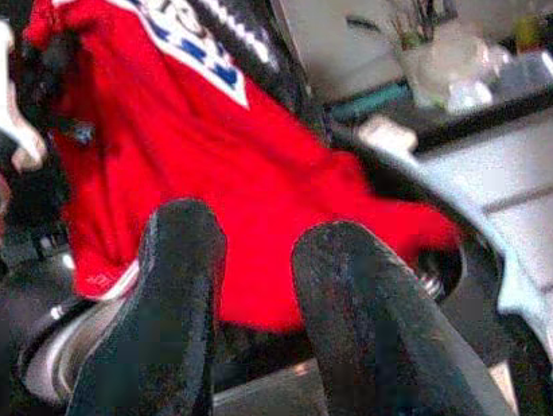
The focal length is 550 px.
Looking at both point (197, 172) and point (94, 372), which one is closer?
point (94, 372)

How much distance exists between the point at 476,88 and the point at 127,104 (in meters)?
0.911

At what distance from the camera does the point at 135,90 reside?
0.461m

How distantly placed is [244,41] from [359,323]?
25.32 inches

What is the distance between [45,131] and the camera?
1.396ft

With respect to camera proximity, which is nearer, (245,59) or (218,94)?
(218,94)

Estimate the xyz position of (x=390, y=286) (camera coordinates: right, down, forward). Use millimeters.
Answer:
(16, 11, 77)

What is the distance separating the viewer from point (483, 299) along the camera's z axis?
42.2 cm

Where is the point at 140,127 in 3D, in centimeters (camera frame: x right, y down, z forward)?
(-11.9, -7.1, 46.9)

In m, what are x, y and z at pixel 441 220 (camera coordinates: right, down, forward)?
(0.141, 0.010, 0.486)

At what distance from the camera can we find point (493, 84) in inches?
47.19

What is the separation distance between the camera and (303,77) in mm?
712

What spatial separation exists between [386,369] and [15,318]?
2.323 feet

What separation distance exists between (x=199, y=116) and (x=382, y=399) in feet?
1.438

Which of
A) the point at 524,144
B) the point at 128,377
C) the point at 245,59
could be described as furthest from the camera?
the point at 524,144

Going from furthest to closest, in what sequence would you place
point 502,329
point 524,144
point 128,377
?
point 524,144
point 502,329
point 128,377

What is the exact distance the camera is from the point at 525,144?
1.087 m

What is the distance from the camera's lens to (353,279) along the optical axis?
0.080 m

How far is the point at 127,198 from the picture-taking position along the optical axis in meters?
0.484

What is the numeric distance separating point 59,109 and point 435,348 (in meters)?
0.439

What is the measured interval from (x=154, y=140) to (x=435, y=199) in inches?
10.94

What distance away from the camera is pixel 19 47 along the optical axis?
392mm

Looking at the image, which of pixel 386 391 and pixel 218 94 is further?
pixel 218 94
